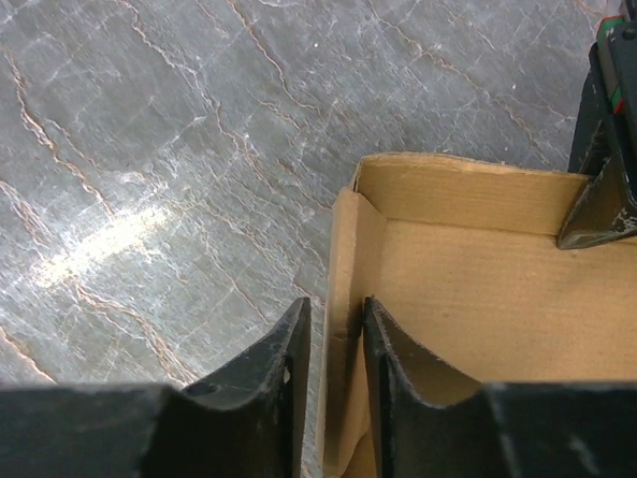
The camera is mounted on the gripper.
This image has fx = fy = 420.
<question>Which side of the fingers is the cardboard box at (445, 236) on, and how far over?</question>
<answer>Approximately 0.047 meters right.</answer>
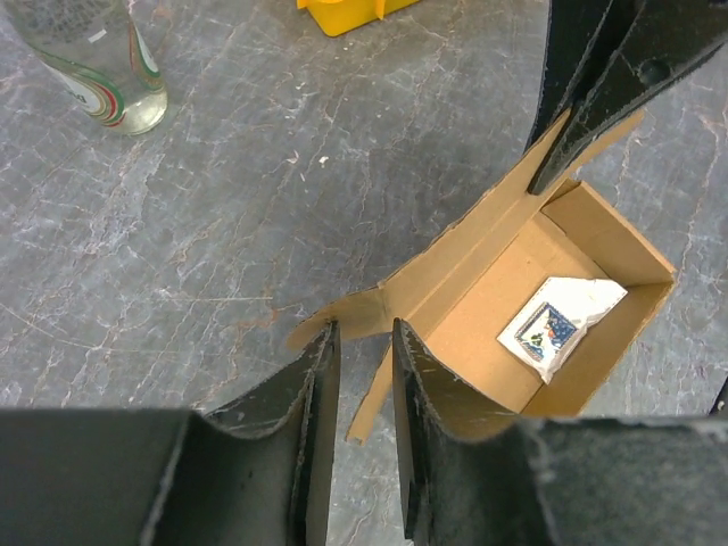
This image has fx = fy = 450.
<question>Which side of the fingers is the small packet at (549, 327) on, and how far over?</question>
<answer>Approximately 0.135 meters right.</answer>
